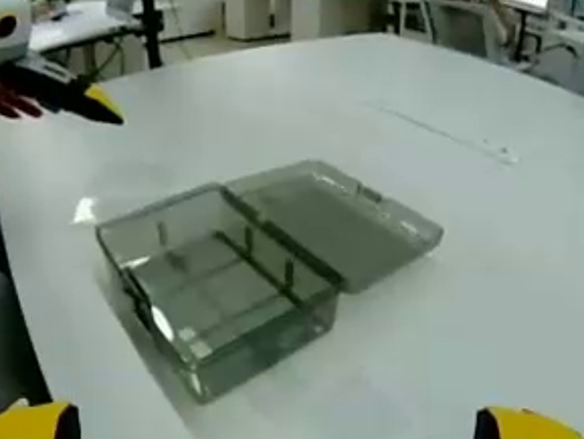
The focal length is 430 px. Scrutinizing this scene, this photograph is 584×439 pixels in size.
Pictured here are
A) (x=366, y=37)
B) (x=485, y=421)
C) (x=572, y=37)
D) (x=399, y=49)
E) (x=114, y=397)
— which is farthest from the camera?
(x=572, y=37)

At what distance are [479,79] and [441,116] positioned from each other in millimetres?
331

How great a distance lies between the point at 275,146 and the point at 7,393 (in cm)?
41.3

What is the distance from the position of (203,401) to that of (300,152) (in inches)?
13.77

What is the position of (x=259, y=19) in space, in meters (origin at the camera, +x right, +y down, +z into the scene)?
(-0.363, -2.328, 4.585)

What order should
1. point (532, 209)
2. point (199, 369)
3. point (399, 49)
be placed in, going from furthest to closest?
1. point (399, 49)
2. point (532, 209)
3. point (199, 369)

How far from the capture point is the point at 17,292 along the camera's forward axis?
30.4 centimetres

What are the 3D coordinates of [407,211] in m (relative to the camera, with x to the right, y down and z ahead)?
(0.099, -0.007, 0.357)

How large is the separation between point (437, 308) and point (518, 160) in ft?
1.076

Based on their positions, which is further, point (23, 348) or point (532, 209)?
point (532, 209)

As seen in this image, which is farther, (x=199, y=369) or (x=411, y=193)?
(x=411, y=193)

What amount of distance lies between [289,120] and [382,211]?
288 mm

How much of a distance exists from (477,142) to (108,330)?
20.68 inches

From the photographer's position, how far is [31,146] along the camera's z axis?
1.817 feet

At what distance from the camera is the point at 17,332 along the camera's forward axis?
0.281m

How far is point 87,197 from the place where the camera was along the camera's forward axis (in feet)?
1.416

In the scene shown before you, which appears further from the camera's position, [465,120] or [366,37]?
[366,37]

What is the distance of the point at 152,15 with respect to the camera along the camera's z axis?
98.3 cm

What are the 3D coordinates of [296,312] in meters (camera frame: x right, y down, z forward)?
(0.002, 0.053, 0.240)

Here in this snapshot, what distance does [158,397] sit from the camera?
23.8 centimetres

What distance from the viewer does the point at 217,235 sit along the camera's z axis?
374mm

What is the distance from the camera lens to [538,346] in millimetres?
267

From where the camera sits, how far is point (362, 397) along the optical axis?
0.796 feet
